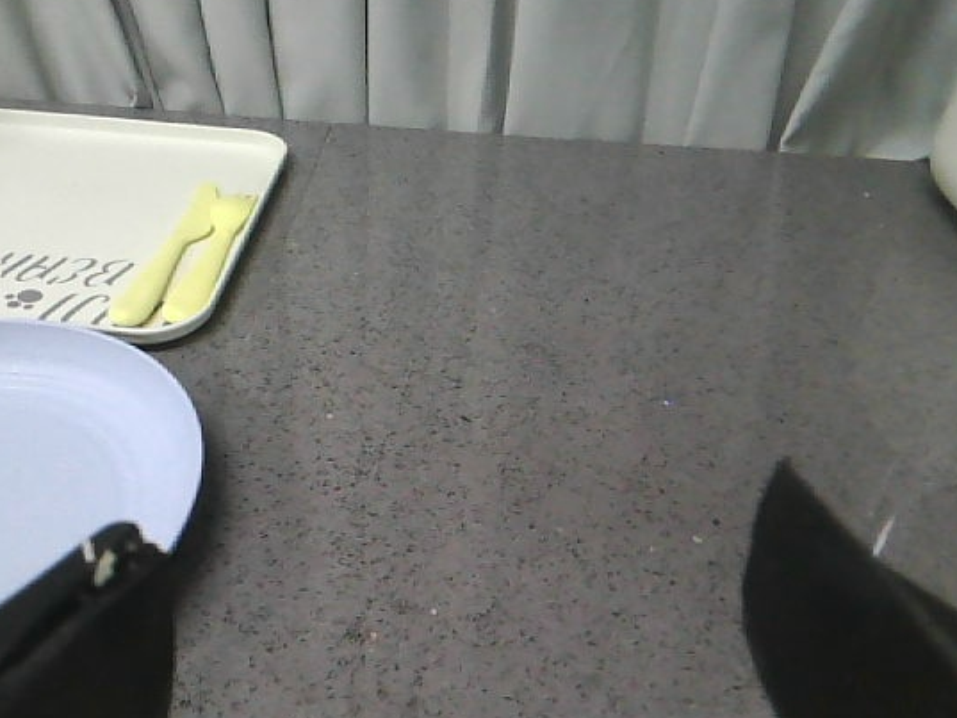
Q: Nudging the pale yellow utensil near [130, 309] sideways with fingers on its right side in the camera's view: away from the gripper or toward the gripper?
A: away from the gripper
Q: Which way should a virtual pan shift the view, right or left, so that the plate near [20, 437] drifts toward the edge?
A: right
